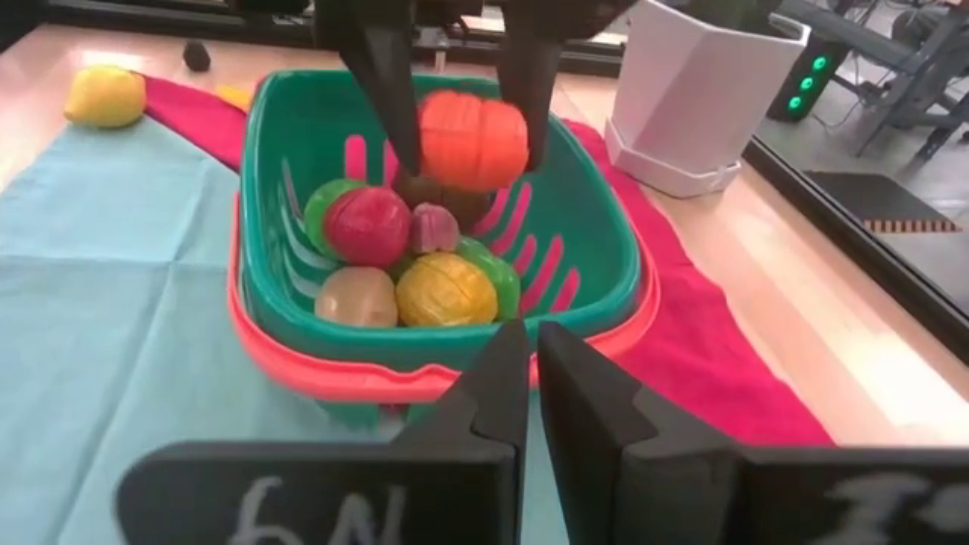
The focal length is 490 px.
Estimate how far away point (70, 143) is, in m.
0.35
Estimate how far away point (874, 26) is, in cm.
318.9
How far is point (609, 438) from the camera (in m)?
0.07
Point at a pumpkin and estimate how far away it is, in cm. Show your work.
Position in the image: (473, 140)
Edges: (421, 142), (527, 142)
Size in pixels = 527 − 421 = 106 px
Physical size ≈ 4.4 cm
Distance = focal length × physical size / size in pixels = 490 × 4.4 / 106 = 20.3 cm
